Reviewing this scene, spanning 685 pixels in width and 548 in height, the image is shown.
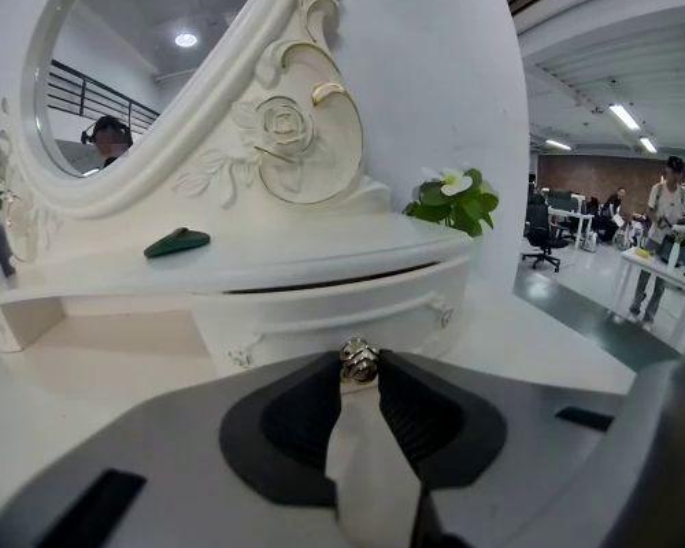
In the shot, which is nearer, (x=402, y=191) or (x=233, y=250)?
(x=233, y=250)

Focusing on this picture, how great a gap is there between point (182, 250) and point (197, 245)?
0.01 metres

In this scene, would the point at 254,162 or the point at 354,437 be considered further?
the point at 254,162

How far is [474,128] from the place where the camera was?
0.789 feet

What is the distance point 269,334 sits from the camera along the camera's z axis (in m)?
0.11

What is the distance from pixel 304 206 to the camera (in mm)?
208

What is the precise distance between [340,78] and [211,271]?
221 mm

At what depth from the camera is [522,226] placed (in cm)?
32.0

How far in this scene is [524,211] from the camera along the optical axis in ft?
1.01

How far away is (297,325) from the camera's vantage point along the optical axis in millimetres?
105

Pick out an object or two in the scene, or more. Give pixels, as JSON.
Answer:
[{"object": "white desk", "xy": [677, 271]}]

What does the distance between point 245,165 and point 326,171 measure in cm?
8.5

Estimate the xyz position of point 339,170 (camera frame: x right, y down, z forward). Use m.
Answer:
(-0.004, -0.109, 0.201)

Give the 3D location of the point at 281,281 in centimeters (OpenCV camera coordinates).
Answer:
(-2.9, 0.4, 9.7)

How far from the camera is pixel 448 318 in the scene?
0.413 ft

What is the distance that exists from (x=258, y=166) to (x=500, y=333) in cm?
34.9

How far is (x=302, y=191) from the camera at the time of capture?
0.667 ft

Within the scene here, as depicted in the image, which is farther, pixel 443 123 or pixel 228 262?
pixel 443 123
